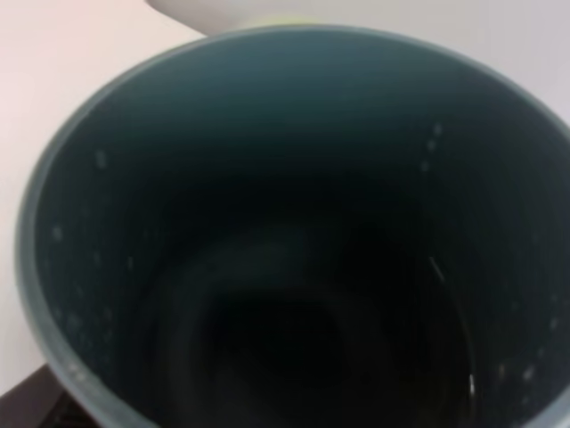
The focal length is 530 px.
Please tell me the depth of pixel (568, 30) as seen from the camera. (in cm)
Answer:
37.5 cm
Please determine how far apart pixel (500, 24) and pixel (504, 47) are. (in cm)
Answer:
1.8 cm
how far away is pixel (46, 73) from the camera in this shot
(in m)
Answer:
0.430 m
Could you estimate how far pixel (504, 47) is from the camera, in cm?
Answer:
40.2 cm
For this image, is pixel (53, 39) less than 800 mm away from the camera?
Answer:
yes
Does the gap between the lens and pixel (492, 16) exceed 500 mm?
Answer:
no
